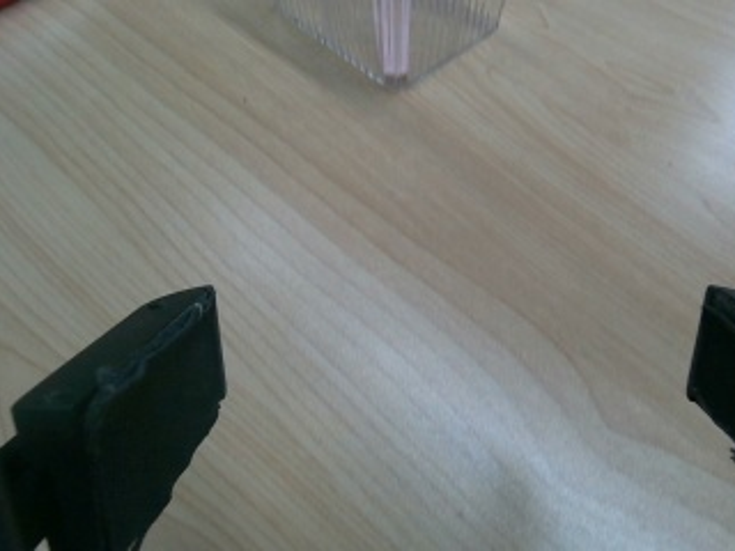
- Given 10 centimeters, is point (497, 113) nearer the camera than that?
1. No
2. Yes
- 1. No
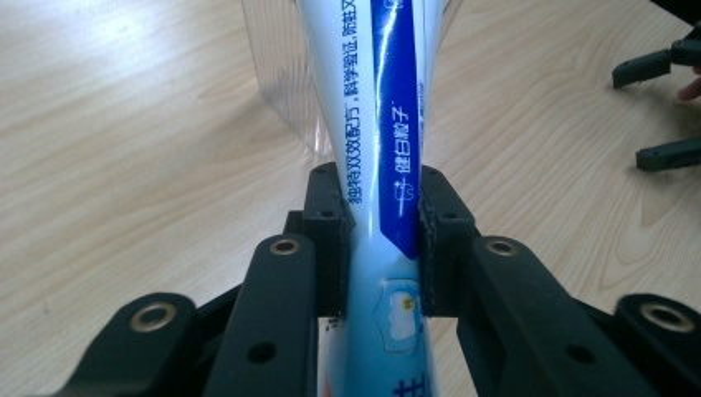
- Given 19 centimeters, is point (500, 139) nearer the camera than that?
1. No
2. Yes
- 1. No
